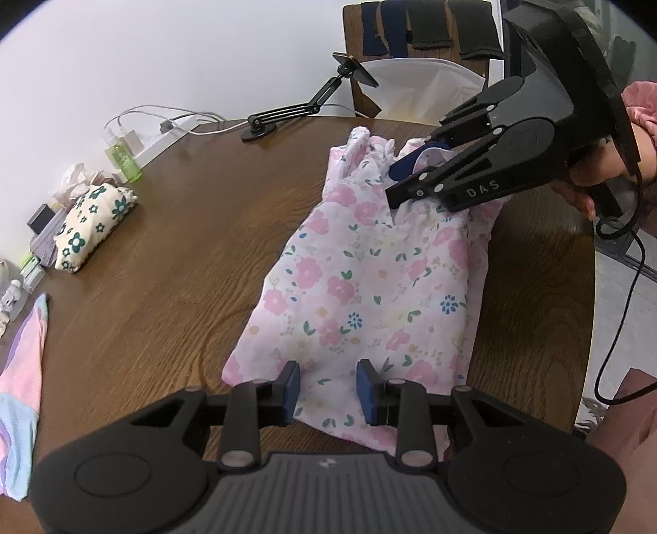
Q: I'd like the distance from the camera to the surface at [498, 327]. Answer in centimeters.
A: 16.8
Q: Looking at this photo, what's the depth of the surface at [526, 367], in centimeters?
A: 14.9
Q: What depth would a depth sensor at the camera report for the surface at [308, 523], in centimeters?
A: 4.1
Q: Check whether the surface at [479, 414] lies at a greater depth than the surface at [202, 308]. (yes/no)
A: No.
